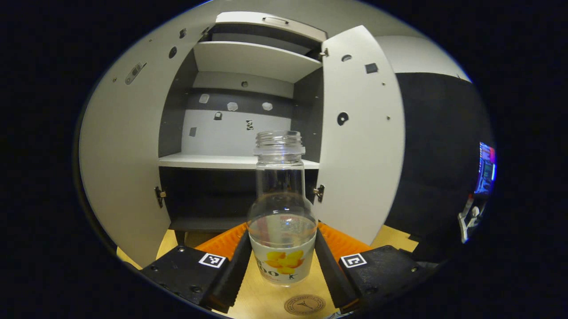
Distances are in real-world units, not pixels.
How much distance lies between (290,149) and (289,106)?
607 mm

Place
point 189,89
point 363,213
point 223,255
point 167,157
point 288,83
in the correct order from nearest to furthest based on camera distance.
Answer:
point 223,255 → point 363,213 → point 167,157 → point 189,89 → point 288,83

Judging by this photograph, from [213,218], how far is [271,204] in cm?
35.5

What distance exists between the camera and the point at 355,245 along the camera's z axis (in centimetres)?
8.1

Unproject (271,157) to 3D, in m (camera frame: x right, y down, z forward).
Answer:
(-0.008, -0.003, 0.095)

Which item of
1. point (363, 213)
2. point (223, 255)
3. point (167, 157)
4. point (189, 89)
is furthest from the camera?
point (189, 89)

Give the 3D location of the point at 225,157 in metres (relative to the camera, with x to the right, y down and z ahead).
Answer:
(-0.191, -0.015, 0.443)

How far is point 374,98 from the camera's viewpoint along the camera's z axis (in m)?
0.232

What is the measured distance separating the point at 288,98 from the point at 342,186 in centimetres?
52.7

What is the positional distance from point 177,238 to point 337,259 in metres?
0.463

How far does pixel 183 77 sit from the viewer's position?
294 mm

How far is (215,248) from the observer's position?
0.260ft

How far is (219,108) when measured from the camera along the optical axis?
1.680ft

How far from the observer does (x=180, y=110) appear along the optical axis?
38.4cm

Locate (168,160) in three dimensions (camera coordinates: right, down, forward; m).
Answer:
(-0.266, -0.004, 0.250)

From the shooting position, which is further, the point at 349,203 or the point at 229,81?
the point at 229,81

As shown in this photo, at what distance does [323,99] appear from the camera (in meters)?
0.417

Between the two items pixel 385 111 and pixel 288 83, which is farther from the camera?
pixel 288 83

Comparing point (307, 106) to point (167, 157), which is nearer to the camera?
point (167, 157)

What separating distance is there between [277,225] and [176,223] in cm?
36.6

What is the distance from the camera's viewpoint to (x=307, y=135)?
20.27 inches

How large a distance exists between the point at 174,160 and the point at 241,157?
0.242 metres

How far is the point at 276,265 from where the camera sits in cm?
9.2
